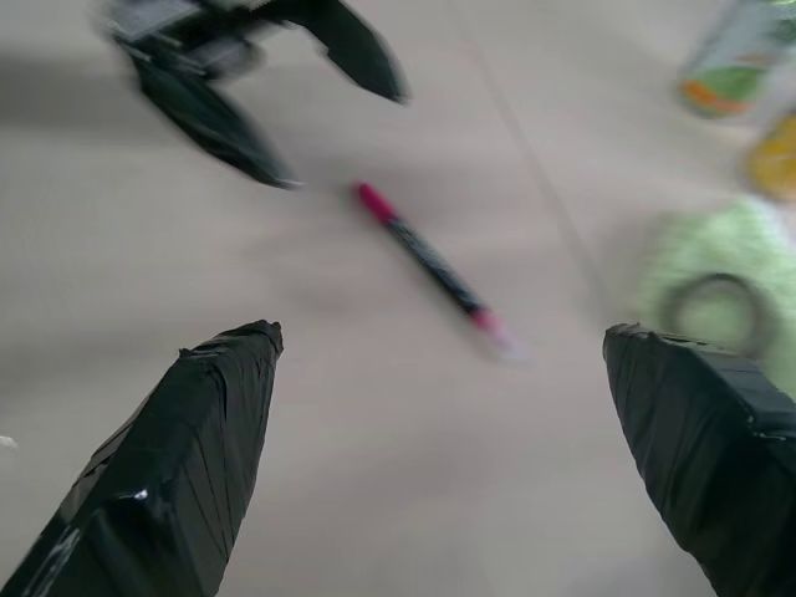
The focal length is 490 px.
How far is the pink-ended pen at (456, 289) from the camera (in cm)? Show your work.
Physical size ≈ 13.9 cm
Endpoints: (359, 184), (520, 358)
Size in pixels = √((520 - 359)² + (358 - 184)²) = 237 px
Distance = focal length · physical size / size in pixels = 490 · 13.9 / 237 = 28.7 cm
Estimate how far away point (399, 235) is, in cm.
28.6
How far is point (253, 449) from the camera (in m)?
0.086
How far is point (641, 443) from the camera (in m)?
0.085
